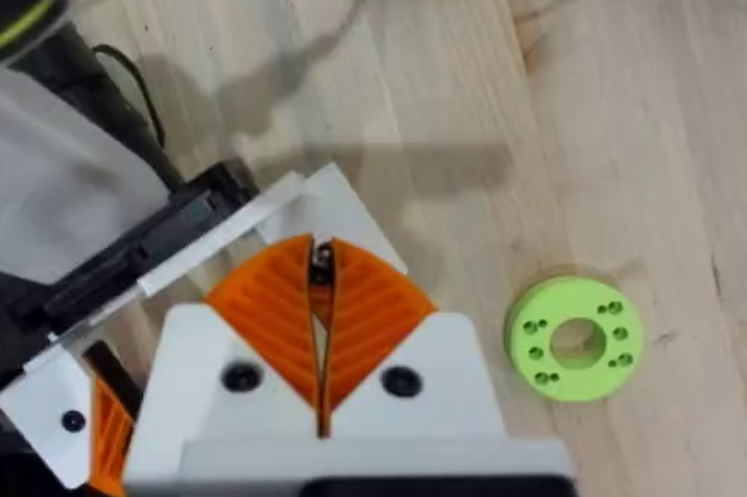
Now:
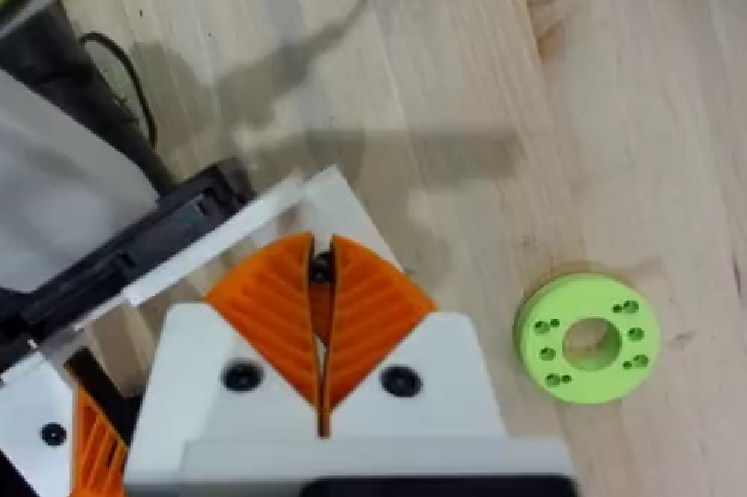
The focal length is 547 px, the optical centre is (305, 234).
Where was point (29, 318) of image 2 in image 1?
[50, 309]
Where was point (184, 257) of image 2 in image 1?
[191, 252]
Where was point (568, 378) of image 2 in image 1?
[556, 376]
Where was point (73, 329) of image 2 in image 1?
[90, 322]
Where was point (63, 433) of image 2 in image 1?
[82, 420]
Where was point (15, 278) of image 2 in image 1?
[38, 271]
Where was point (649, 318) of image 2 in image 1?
[632, 318]
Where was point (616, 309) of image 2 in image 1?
[601, 310]
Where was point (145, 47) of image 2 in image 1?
[150, 59]
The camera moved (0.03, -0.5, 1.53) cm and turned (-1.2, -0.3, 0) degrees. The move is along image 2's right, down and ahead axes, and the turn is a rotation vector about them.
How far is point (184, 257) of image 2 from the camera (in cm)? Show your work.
In image 1: (191, 252)
Lens distortion: small
Without the rotation = (191, 252) rotated by (1.2, 0.3, 0) degrees = (194, 241)
Disparity in y = 241 - 257 = -16 px
Pixels from centre = 241 - 234 = 7 px
Depth = (focal length * move down - pixels from centre * move ahead) / disparity = (547 * (-0.5) - 7 * 1.53) / (-16) = (-273.5 - 10.71) / (-16) = -284.21 / (-16) = 17.8 cm
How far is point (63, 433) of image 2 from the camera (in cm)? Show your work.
In image 1: (82, 420)
Lens distortion: small
Without the rotation = (82, 420) rotated by (1.2, 0.3, 0) degrees = (87, 407)
Disparity in y = 407 - 433 = -26 px
Pixels from centre = 407 - 234 = 173 px
Depth = (focal length * move down - pixels from centre * move ahead) / disparity = (547 * (-0.5) - 173 * 1.53) / (-26) = (-273.5 - 264.69) / (-26) = -538.19 / (-26) = 20.7 cm
